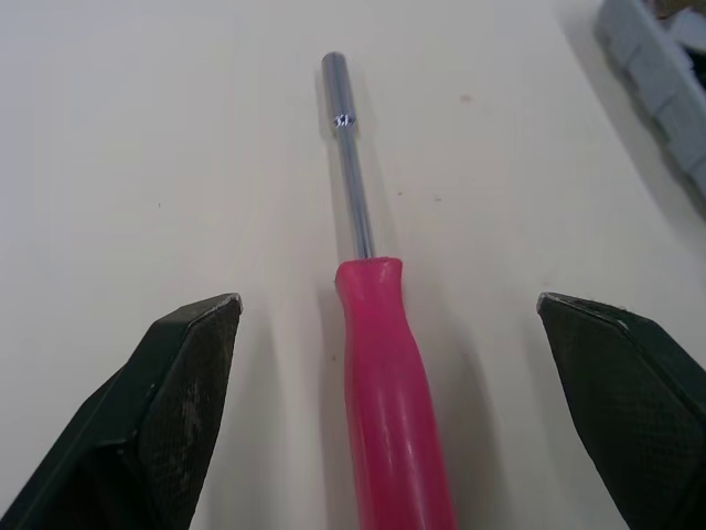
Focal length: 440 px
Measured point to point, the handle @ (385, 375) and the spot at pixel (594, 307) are 4.6 centimeters apart.
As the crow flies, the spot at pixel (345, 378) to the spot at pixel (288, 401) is 2.2 centimeters.
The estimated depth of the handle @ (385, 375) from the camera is 9.9 centimeters.
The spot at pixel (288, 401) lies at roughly 11.8 centimeters from the camera.
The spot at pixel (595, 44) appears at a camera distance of 17.7 centimeters.
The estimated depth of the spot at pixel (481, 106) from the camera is 16.2 centimeters.
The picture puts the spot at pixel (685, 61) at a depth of 14.6 centimeters.
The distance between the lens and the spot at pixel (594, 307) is 8.2 centimeters.
